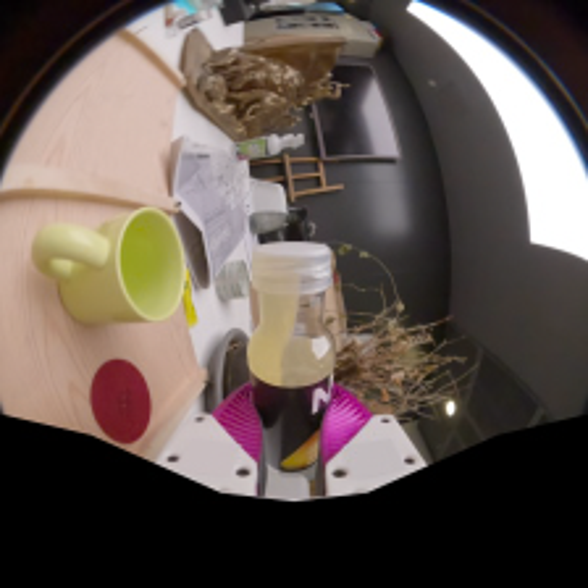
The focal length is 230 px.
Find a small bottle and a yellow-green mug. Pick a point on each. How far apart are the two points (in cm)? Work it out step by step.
Small bottle: pixel (290, 353), depth ≈ 9.7 cm
Yellow-green mug: pixel (132, 269), depth ≈ 16.3 cm
Difference across the image ≈ 14.8 cm
Depth difference = 16.3 - 9.7 = 6.6 cm
Total distance = √(difference across the image² + depth difference²) = √(14.8² + 6.6²) = 16.2 cm
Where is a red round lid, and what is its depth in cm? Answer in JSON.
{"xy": [122, 400], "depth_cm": 15.4}
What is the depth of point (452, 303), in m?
2.437
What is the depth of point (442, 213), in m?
2.221
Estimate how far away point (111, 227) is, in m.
0.101
